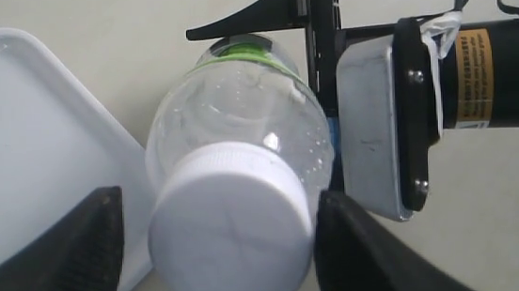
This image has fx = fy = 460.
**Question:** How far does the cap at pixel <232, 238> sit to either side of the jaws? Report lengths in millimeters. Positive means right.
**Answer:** +1

